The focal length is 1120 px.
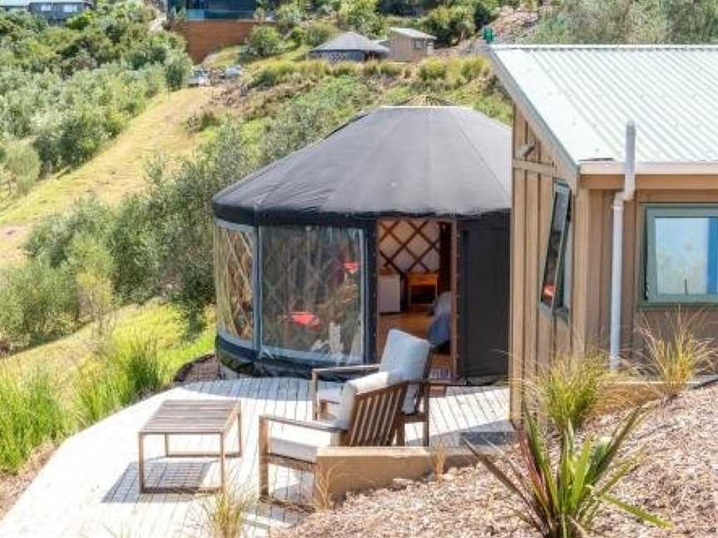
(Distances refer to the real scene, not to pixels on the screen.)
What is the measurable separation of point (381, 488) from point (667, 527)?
1.98 meters

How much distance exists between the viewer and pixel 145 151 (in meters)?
35.8

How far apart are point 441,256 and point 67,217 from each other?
523 inches

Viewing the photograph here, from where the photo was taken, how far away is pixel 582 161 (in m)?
5.80

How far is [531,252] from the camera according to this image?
7344 mm

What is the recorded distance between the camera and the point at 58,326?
1900cm

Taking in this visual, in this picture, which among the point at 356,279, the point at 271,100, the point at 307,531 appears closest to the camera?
the point at 307,531

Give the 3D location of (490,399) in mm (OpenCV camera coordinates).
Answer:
(1041, 1034, 8820)

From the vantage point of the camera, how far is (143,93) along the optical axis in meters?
44.9

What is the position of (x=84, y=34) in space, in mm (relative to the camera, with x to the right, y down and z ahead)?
(-16098, -13760, 65438)

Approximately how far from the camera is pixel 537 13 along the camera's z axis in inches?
1838

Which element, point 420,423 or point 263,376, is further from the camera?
point 263,376

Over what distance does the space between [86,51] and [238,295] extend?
185 feet

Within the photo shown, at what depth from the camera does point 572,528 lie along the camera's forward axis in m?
3.97

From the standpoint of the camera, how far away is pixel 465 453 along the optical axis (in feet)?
18.3

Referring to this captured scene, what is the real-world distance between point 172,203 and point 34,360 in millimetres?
3783

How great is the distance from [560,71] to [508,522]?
3895 mm

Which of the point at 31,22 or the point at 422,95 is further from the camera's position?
the point at 31,22

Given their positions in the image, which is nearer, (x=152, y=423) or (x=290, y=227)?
(x=152, y=423)

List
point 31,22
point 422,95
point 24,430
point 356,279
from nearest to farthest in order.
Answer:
point 24,430, point 356,279, point 422,95, point 31,22

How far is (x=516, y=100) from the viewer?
22.8 feet

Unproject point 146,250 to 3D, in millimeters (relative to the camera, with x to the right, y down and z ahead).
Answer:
(-3494, -308, 18375)

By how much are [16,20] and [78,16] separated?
489cm
